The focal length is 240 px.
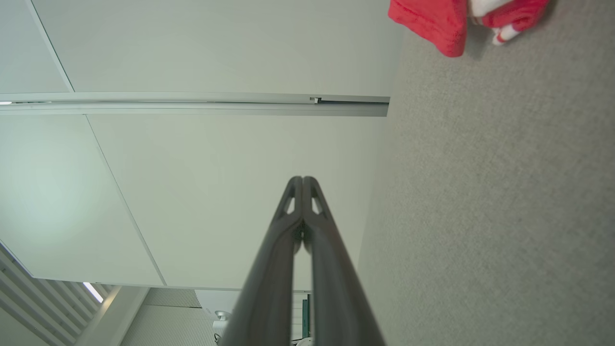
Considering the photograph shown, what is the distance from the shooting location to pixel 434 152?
0.25 meters

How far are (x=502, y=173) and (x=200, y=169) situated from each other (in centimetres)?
88.9

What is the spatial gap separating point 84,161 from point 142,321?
2.86 m

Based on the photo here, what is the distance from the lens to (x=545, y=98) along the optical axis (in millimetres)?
133

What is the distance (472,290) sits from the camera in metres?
0.19

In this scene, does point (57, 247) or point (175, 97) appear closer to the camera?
point (175, 97)

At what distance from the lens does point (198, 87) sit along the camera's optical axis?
720 mm

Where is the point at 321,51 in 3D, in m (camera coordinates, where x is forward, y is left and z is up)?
(0.652, -0.040, 0.332)

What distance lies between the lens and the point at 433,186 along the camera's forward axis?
0.25m

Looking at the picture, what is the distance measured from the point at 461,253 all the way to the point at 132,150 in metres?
1.00

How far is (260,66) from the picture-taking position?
67.8 cm

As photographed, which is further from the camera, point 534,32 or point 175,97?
point 175,97

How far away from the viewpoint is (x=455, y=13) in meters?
0.16

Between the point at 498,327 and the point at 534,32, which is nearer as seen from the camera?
the point at 534,32

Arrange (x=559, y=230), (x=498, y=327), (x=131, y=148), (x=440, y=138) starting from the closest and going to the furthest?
(x=559, y=230), (x=498, y=327), (x=440, y=138), (x=131, y=148)

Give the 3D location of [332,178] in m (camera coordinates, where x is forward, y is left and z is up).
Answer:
(0.884, -0.098, -0.029)

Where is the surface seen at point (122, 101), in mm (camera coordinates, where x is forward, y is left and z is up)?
(753, 604, 227)

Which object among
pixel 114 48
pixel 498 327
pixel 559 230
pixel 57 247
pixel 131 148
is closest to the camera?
pixel 559 230

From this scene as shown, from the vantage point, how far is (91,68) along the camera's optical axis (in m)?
0.70

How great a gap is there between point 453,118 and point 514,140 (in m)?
0.07

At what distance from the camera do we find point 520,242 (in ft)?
0.50

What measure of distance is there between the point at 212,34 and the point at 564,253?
0.78 meters

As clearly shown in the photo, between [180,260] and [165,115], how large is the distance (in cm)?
75.0
